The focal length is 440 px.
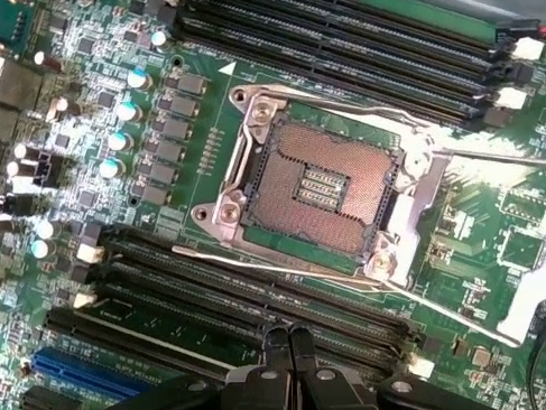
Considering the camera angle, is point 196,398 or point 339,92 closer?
point 196,398

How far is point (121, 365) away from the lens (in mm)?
203

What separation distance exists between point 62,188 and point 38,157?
0.017m

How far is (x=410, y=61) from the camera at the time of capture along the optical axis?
193mm

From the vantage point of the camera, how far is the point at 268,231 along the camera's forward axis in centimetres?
19.6

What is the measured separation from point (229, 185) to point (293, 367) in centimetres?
9.6

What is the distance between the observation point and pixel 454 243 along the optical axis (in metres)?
0.196

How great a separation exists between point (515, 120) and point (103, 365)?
0.711ft

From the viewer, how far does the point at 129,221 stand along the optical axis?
200 mm

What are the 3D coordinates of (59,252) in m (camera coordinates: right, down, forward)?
(-0.100, 0.022, 0.202)

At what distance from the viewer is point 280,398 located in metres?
0.095

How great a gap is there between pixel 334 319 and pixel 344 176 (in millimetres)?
64

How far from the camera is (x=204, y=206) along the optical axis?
0.197m

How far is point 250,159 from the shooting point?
0.197 metres

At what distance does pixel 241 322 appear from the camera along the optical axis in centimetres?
19.6

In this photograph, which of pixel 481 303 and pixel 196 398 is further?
pixel 481 303

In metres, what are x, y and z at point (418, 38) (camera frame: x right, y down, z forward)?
(0.062, -0.072, 0.192)

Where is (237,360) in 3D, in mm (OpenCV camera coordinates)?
(-15, 66, 186)

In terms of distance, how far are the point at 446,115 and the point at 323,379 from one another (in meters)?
0.130

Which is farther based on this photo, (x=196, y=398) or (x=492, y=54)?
(x=492, y=54)

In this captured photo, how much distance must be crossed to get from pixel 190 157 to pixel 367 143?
78 mm
